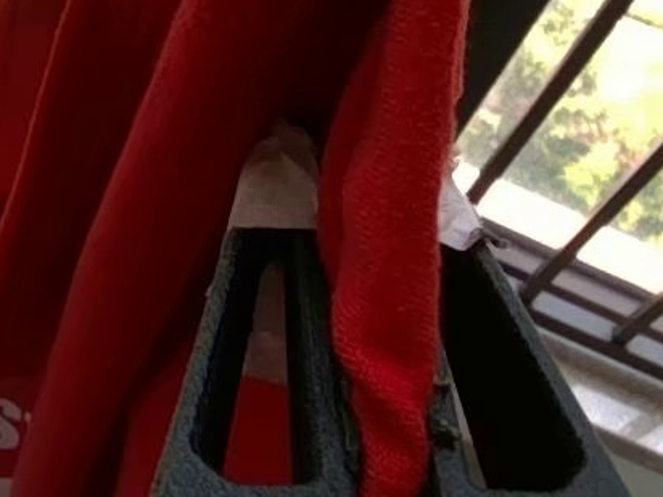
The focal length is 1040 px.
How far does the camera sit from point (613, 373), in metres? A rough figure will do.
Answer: 1.26 metres
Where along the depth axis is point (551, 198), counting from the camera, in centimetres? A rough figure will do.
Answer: 118 centimetres
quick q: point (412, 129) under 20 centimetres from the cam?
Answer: yes
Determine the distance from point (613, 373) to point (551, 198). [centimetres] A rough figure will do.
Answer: 24 centimetres
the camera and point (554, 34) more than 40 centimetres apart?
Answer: yes
